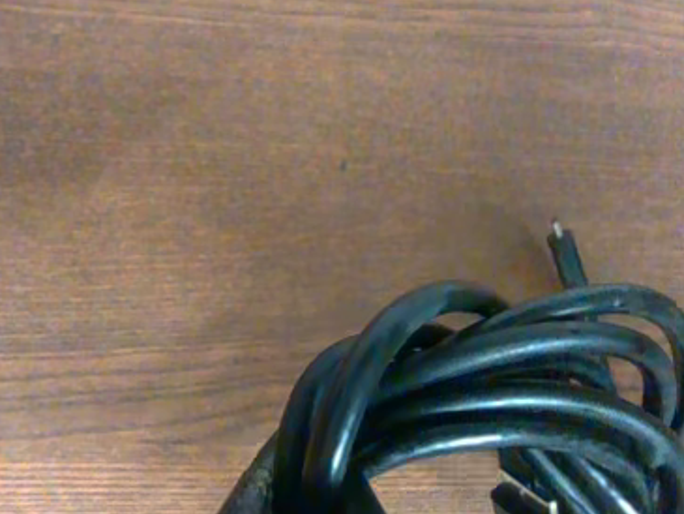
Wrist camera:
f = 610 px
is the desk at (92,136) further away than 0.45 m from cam no
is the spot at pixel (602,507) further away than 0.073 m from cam yes
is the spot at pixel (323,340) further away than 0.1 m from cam yes
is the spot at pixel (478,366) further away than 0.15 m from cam no
